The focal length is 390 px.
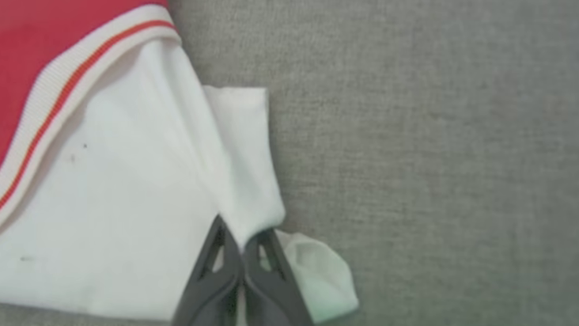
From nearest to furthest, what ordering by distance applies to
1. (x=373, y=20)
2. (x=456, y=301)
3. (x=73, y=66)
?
(x=456, y=301) < (x=73, y=66) < (x=373, y=20)

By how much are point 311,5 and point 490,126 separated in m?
0.082

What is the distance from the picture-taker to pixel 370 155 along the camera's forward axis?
0.443ft

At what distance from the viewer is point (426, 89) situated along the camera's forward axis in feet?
0.476

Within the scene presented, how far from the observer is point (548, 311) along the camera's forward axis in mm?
113

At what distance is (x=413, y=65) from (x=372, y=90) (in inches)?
0.71

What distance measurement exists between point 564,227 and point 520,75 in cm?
5.5

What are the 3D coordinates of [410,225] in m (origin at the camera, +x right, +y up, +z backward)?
(0.038, -0.020, -0.125)

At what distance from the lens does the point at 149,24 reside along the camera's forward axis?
0.142m

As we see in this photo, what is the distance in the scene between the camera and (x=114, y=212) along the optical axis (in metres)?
0.122

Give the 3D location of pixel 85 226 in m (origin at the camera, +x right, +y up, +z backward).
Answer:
(-0.068, -0.021, -0.122)

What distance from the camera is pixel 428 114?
0.141 meters

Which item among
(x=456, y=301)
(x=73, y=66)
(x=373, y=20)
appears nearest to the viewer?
(x=456, y=301)

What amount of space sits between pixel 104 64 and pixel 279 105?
2.58 inches

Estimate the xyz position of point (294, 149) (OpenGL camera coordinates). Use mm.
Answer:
(2, 4, -136)

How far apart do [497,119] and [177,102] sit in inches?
4.19

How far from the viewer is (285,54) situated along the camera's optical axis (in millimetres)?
153

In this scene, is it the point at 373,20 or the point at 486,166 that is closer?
the point at 486,166

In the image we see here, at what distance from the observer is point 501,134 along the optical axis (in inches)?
5.40

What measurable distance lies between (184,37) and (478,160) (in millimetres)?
119

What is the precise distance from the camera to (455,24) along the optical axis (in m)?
0.157

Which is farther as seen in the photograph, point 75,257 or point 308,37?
point 308,37
